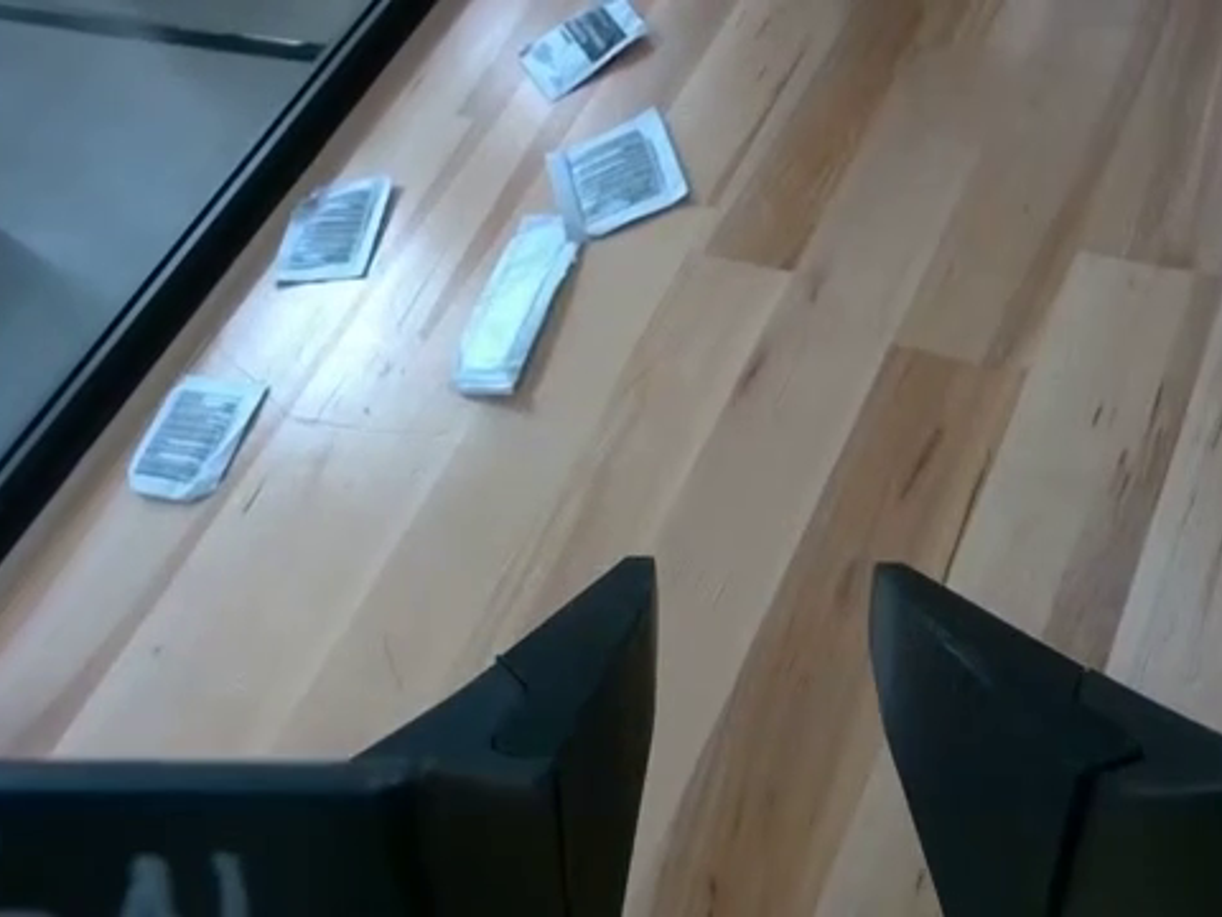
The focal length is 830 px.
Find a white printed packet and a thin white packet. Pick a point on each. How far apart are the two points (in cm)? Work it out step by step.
White printed packet: at (619, 179), depth ≈ 34.0 cm
Thin white packet: at (194, 434), depth ≈ 34.4 cm
Difference across the image ≈ 20.8 cm
Depth difference = 34.4 - 34.0 = 0.4 cm
Straight-line distance = √(difference across the image² + depth difference²) = √(20.8² + 0.4²) = 20.8 cm
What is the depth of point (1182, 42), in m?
0.29
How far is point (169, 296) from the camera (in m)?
0.38
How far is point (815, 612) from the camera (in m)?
0.24
